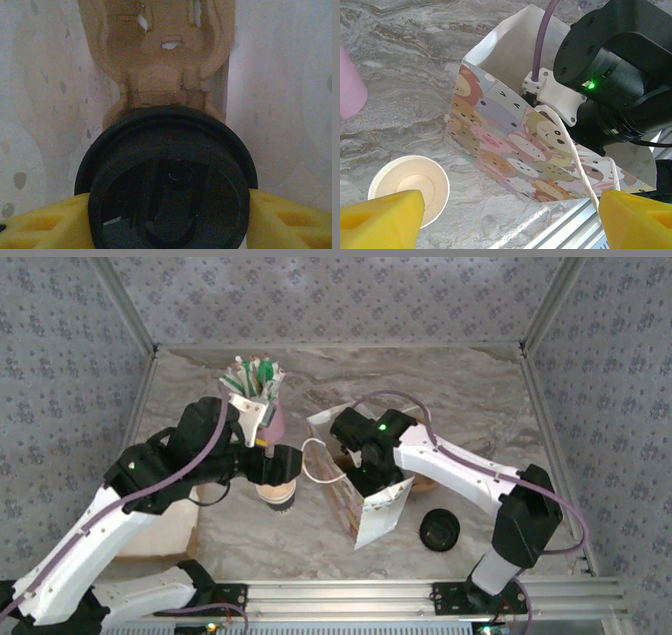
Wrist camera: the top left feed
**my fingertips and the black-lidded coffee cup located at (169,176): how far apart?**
Roughly 2.2 cm

